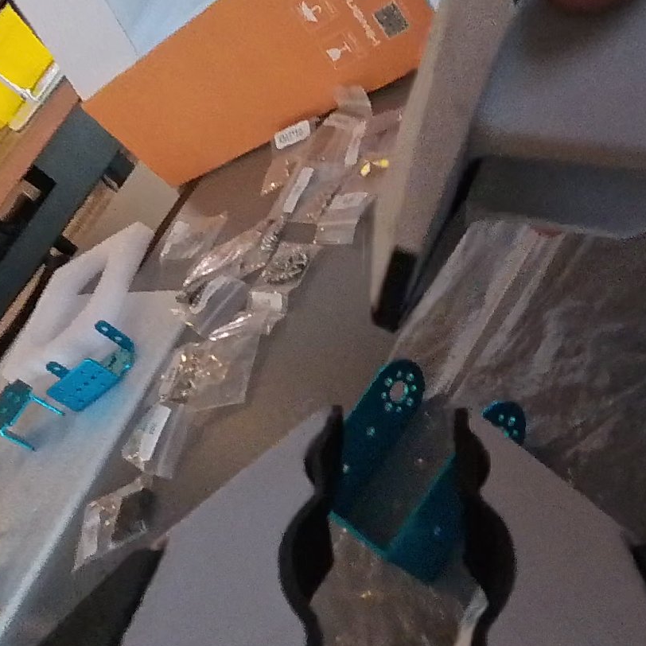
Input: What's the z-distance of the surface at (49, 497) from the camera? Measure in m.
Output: 0.403
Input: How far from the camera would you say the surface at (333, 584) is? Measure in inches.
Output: 8.6
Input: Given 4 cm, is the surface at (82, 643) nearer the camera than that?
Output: No.
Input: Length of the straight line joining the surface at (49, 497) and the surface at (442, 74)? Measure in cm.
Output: 36.2
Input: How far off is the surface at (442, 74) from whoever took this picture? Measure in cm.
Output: 13.9
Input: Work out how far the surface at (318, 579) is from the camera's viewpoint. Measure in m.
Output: 0.103
